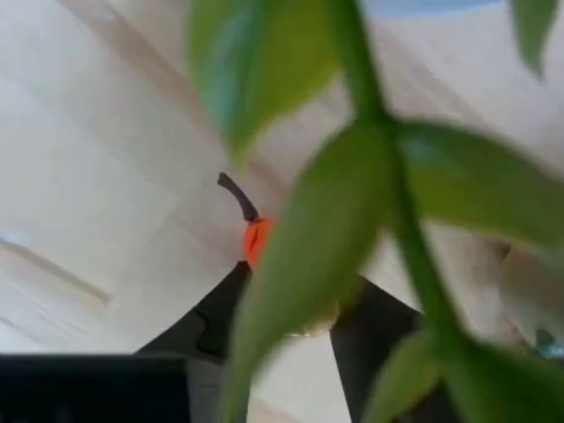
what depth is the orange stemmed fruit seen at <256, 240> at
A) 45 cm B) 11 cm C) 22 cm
B
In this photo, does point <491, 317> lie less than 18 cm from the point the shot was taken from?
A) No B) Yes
B
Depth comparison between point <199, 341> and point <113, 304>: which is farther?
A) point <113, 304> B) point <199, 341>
A
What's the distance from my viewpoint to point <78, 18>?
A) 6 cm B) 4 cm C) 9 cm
C
